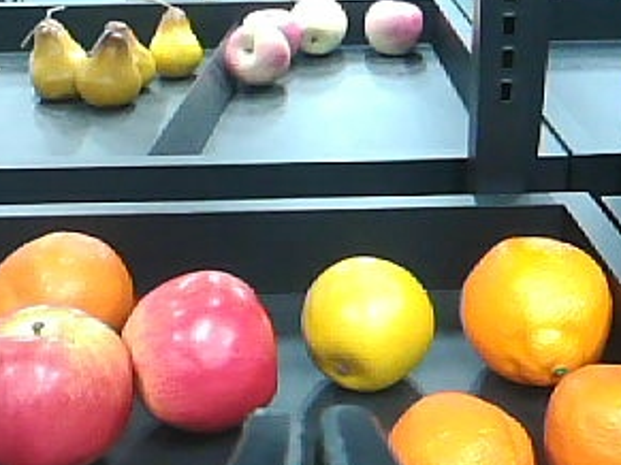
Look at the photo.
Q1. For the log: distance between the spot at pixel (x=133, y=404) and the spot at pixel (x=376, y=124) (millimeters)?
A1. 591 mm

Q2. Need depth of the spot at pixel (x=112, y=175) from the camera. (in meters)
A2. 0.892 m

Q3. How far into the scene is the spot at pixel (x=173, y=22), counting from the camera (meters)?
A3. 1.383 m

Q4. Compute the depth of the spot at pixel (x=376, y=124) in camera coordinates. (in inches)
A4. 46.9 in

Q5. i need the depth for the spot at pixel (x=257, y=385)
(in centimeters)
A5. 61.7 cm

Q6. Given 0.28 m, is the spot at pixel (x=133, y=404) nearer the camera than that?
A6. No

